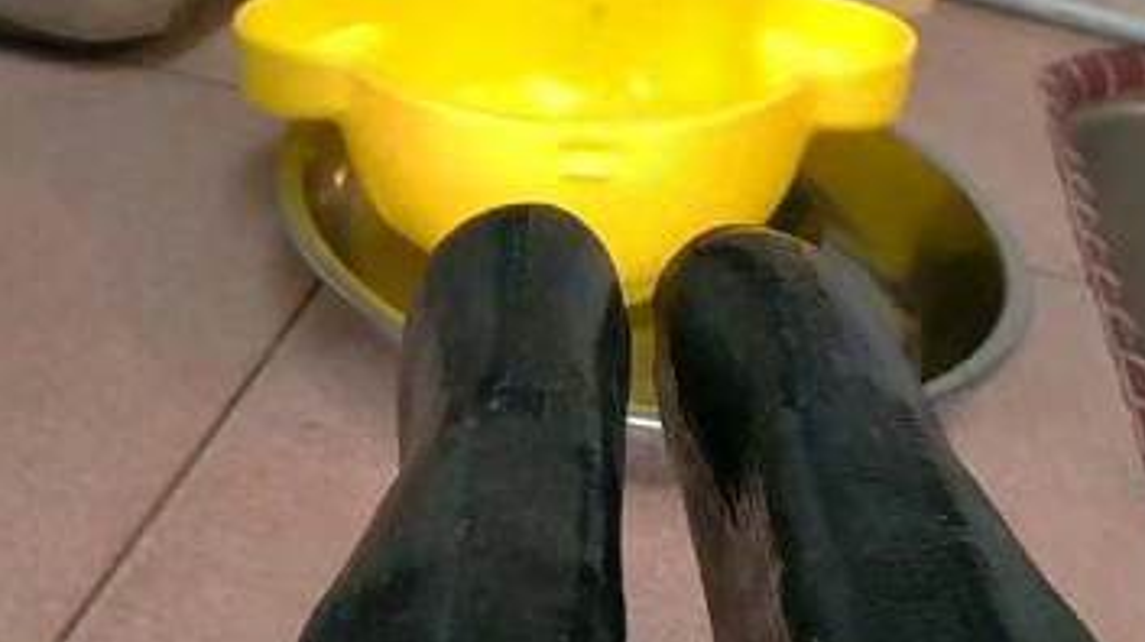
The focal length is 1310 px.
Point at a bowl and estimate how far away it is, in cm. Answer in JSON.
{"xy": [578, 76], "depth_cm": 32.1}
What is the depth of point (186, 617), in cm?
20.5
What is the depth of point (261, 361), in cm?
26.0
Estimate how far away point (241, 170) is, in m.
0.321
